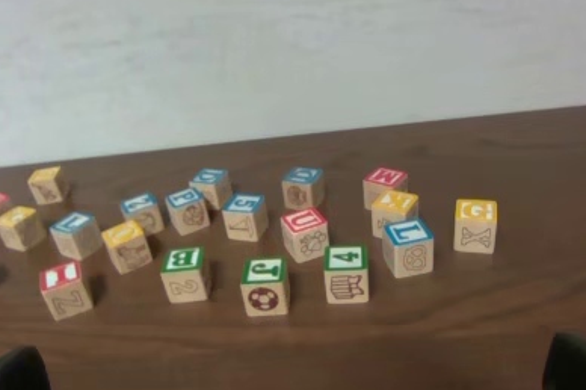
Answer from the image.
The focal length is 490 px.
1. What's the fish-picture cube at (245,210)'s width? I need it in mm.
37 millimeters
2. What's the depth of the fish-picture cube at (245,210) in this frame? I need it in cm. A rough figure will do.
Roughly 42 centimeters from the viewpoint.
